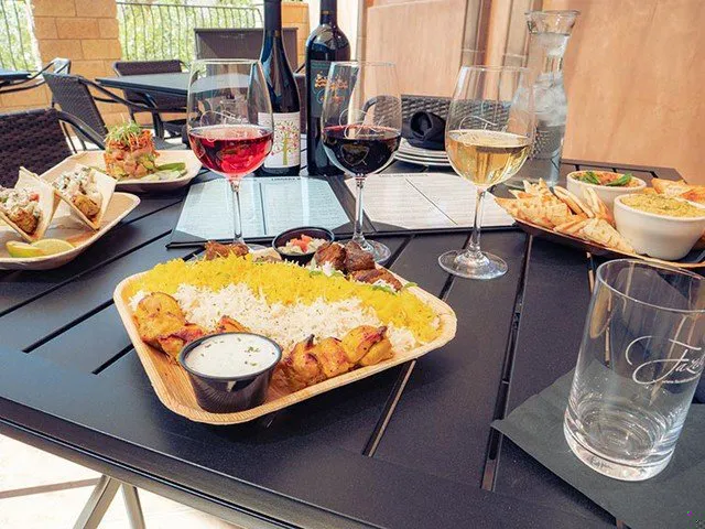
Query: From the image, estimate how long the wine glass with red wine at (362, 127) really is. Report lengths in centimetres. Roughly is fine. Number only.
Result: 22
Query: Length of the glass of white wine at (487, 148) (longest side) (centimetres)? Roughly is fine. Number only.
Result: 22
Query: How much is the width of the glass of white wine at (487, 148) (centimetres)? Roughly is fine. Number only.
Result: 9
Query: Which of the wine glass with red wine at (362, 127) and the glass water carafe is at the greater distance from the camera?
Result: glass water carafe
